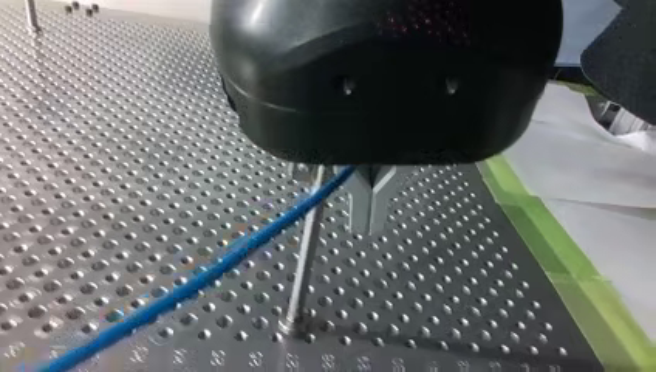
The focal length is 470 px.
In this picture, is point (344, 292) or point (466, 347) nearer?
point (466, 347)

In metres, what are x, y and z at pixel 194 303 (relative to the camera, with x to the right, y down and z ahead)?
(-0.083, 0.061, 0.279)

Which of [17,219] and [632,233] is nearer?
[17,219]

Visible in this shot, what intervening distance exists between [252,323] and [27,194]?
0.200 m

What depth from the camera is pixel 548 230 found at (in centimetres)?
41.7

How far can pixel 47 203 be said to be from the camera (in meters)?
0.332

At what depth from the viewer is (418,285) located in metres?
0.326

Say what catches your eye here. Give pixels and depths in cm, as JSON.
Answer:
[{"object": "thin upright post", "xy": [304, 248], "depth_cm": 24.3}]

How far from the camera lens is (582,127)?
0.733 meters

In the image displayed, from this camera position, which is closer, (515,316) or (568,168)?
(515,316)

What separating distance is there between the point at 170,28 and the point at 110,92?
0.899 ft

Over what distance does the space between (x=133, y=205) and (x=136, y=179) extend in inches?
1.45

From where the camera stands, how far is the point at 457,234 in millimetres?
386

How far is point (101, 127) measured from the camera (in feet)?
1.422

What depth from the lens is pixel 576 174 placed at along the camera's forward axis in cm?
54.4

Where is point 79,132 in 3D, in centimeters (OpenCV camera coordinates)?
(-22.8, -6.1, 42.4)

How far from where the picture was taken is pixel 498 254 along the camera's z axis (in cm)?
37.3

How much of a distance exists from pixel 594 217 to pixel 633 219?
0.050 meters
